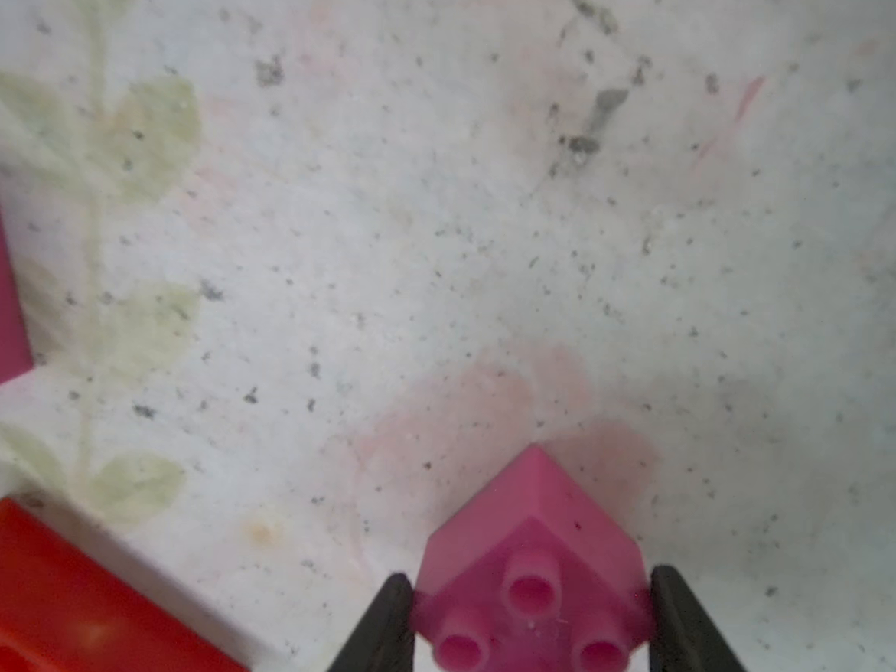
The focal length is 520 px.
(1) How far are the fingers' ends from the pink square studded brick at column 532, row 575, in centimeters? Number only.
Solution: 2.1
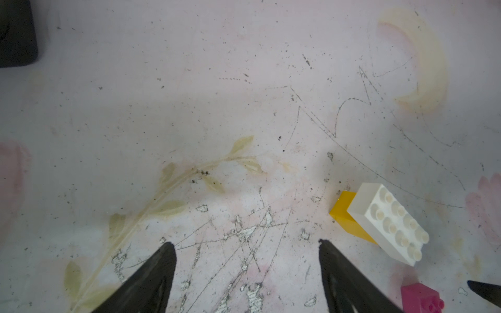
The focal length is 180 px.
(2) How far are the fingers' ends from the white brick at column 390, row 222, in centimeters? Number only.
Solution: 12.7
